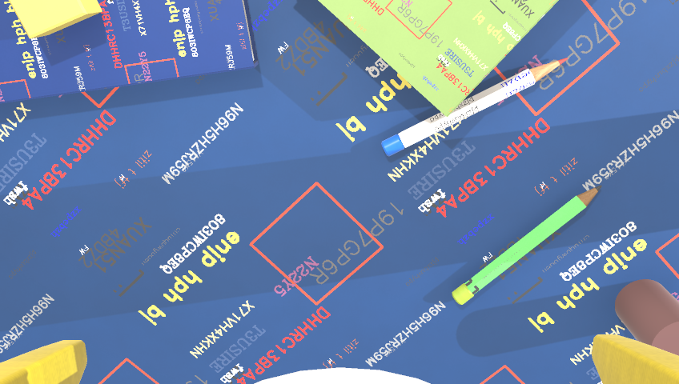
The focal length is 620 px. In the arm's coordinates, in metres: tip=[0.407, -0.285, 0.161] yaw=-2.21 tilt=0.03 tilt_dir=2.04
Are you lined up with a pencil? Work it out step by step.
Pencil: at (468, 107)
Going straight down, the gripper lands at: (342, 111)
Offset right in the image ≈ 0.072 m
Offset up in the image ≈ 0.004 m
Image right, in the arm's axes = (cos(yaw), sin(yaw)) = (cos(-2.21), sin(-2.21)) = (-0.597, -0.803)
Image up, in the arm's axes = (-sin(yaw), cos(yaw)) = (0.803, -0.597)
Move = offset right × image right + offset up × image up = 0.072 × (-0.597, -0.803) + 0.004 × (0.803, -0.597) = (-0.040, -0.060) m
Target = tip + move = (0.407, -0.285) + (-0.040, -0.060) = (0.367, -0.345) m
Length of the move = √((-0.040)² + (-0.060)²) = 0.072 m
Lined up (within 0.02 m)? 0.072 ≥ 0.02, so no
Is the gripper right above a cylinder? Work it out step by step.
Cylinder: at (650, 314)
Going straight down, the gripper lands at: (342, 111)
Offset right in the image ≈ 0.182 m
Offset up in the image ≈ -0.116 m
Image right, in the arm's axes = (cos(yaw), sin(yaw)) = (cos(-2.21), sin(-2.21)) = (-0.597, -0.803)
Image up, in the arm's axes = (-sin(yaw), cos(yaw)) = (0.803, -0.597)
Move = offset right × image right + offset up × image up = 0.182 × (-0.597, -0.803) + (-0.116) × (0.803, -0.597) = (-0.202, -0.077) m
Target = tip + move = (0.407, -0.285) + (-0.202, -0.077) = (0.205, -0.362) m
Length of the move = √((-0.202)² + (-0.077)²) = 0.216 m
Lined up (within 0.02 m)? 0.216 ≥ 0.02, so no
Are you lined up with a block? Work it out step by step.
Block: at (52, 14)
Going straight down, the gripper lands at: (342, 111)
Offset right in the image ≈ -0.144 m
Offset up in the image ≈ 0.060 m
Image right, in the arm's axes = (cos(yaw), sin(yaw)) = (cos(-2.21), sin(-2.21)) = (-0.597, -0.803)
Image up, in the arm's axes = (-sin(yaw), cos(yaw)) = (0.803, -0.597)
Move = offset right × image right + offset up × image up = -0.144 × (-0.597, -0.803) + 0.060 × (0.803, -0.597) = (0.134, 0.080) m
Target = tip + move = (0.407, -0.285) + (0.134, 0.080) = (0.541, -0.205) m
Length of the move = √(0.134² + 0.080²) = 0.156 m
Lined up (within 0.02 m)? 0.156 ≥ 0.02, so no
